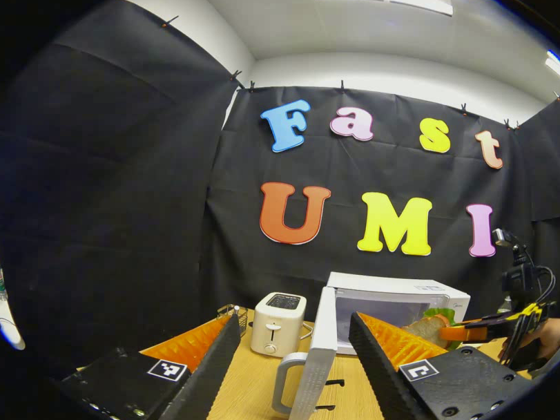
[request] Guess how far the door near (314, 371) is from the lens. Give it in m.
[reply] Approx. 0.168 meters
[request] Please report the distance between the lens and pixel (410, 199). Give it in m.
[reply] Approx. 0.862 meters
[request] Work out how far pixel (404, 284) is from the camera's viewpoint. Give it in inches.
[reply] Approx. 20.8 inches
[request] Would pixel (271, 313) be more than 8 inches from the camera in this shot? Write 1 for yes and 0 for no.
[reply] 1
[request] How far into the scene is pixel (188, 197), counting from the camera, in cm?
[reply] Approx. 87.2 centimeters
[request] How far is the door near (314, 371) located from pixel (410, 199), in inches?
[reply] Approx. 36.2 inches
